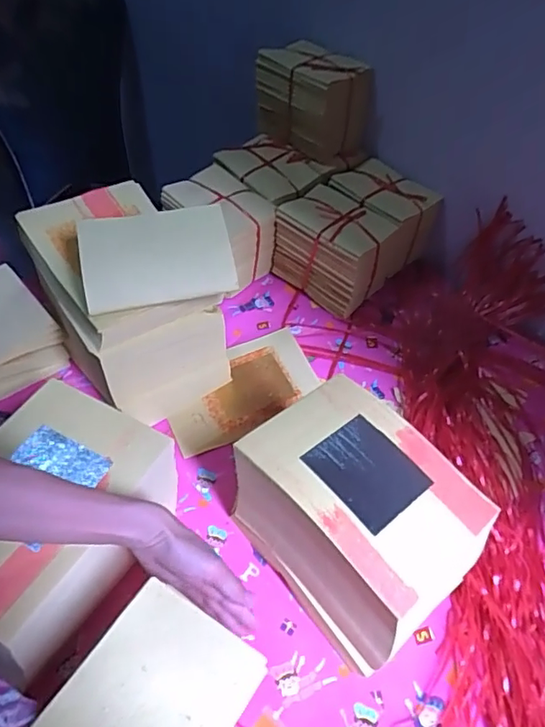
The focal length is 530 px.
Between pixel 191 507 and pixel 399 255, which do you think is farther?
pixel 399 255

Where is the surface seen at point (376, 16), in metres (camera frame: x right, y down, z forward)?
(0.168, -0.557, 0.856)

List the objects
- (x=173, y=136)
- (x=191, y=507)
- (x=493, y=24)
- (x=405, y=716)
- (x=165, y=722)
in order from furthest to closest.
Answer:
1. (x=173, y=136)
2. (x=493, y=24)
3. (x=191, y=507)
4. (x=405, y=716)
5. (x=165, y=722)

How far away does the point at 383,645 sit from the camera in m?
0.489

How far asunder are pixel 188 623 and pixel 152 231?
1.369 ft

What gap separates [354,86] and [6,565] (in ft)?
2.662

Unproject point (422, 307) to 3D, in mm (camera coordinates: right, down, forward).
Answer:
(247, -92, 866)

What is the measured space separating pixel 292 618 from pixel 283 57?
830mm

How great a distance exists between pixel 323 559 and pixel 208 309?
324 mm

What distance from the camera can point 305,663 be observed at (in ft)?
1.830

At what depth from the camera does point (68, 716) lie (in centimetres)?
38.9

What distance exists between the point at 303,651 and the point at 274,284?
0.571m

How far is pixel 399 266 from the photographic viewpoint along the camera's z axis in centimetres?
90.9

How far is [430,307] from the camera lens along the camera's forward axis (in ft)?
2.835

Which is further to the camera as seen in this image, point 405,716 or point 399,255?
point 399,255

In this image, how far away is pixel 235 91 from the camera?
1.245 metres

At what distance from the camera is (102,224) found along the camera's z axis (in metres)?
0.637

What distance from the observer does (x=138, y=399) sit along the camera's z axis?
2.238ft

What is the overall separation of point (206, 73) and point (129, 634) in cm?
116.7

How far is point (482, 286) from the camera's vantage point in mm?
839

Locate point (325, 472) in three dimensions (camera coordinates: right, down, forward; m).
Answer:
(0.052, 0.107, 0.517)

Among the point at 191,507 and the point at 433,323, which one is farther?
the point at 433,323

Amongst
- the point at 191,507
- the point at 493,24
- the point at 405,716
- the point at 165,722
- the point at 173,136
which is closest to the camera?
the point at 165,722
